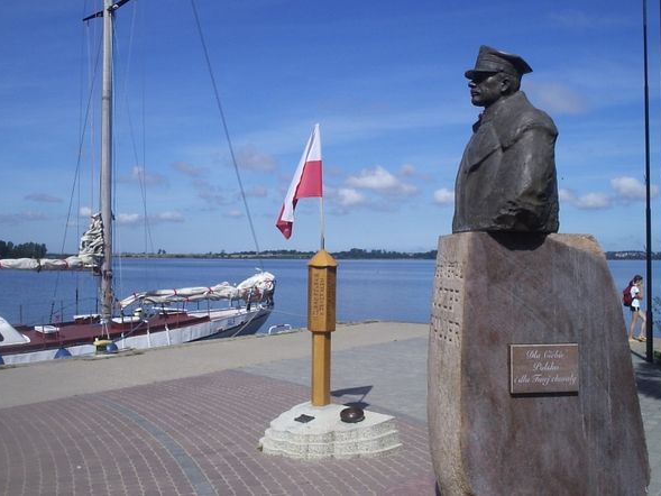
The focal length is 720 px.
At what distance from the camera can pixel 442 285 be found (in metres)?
4.93

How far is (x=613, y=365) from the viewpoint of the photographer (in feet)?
15.9

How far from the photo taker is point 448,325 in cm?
478

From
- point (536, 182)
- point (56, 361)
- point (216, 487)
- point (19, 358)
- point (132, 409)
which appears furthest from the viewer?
point (19, 358)

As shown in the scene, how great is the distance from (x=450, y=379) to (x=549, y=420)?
2.30ft

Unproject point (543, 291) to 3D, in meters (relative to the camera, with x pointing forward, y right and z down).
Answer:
(4.72, 1.40, 0.28)

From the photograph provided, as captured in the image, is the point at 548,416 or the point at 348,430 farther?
the point at 348,430

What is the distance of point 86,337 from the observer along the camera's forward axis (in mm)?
19349

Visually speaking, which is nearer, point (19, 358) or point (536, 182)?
point (536, 182)

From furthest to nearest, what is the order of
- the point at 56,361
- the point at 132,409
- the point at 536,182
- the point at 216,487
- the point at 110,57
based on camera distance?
the point at 110,57 → the point at 56,361 → the point at 132,409 → the point at 216,487 → the point at 536,182

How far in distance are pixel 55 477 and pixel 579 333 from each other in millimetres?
4920

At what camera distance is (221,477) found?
263 inches

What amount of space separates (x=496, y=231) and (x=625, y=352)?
125 centimetres

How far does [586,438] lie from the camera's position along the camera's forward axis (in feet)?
15.5

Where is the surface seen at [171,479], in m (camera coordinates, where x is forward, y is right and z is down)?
(6.61, -1.46, 2.13)

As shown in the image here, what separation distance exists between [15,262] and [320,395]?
60.4 feet

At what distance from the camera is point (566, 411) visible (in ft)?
15.5

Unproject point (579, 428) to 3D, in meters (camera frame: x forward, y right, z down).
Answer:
(4.73, 1.64, 1.19)

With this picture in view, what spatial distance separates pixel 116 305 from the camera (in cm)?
2333

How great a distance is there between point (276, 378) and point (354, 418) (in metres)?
4.68

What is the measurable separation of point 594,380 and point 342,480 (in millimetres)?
2749

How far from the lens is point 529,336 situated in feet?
15.3
